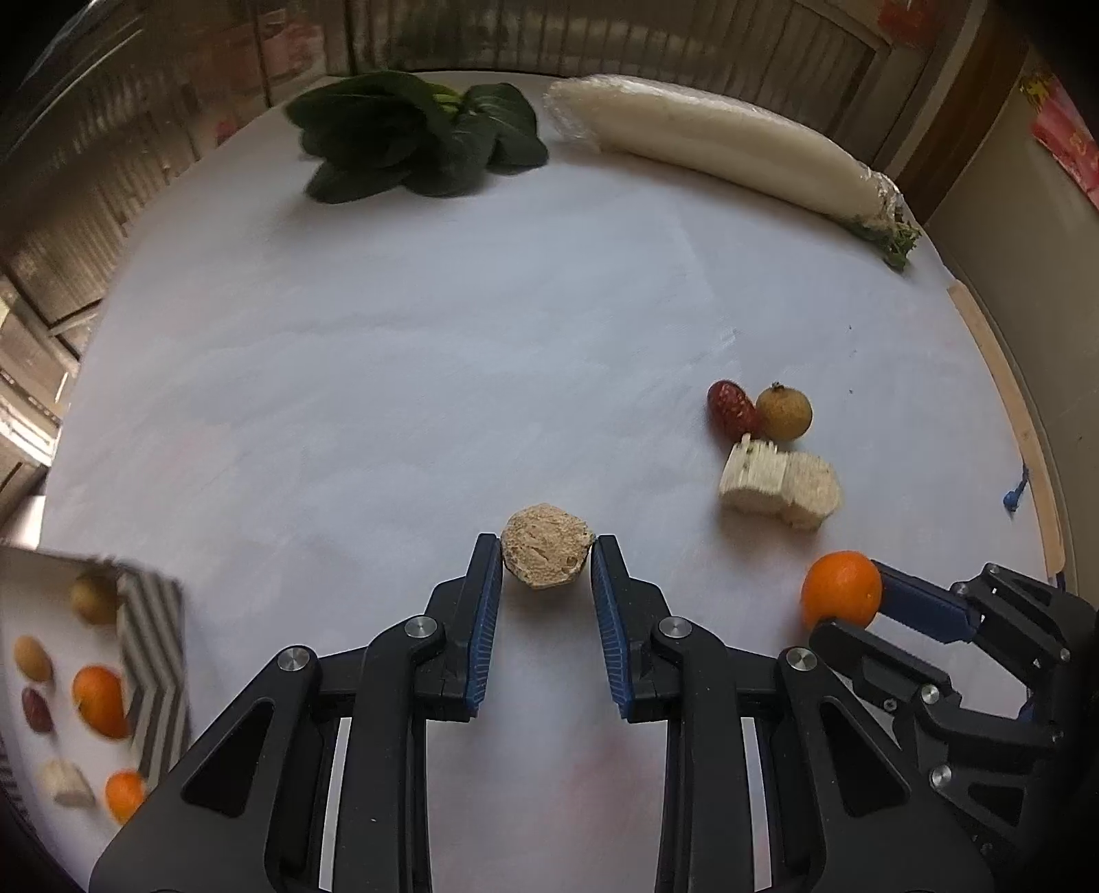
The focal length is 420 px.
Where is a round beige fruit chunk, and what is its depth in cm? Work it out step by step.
Position in the image: (547, 560)
Edges: (504, 527), (583, 567)
Size in the image = √((583 − 504)² + (567 − 527)²) = 89 px
True size ≈ 2.5 cm
Depth = focal length × true size / size in the image = 420 × 2.5 / 89 = 11.8 cm
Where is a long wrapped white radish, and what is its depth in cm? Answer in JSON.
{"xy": [721, 148], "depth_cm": 22.1}
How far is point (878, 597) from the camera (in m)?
0.105
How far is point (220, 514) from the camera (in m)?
0.129
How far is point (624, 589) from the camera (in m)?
0.094
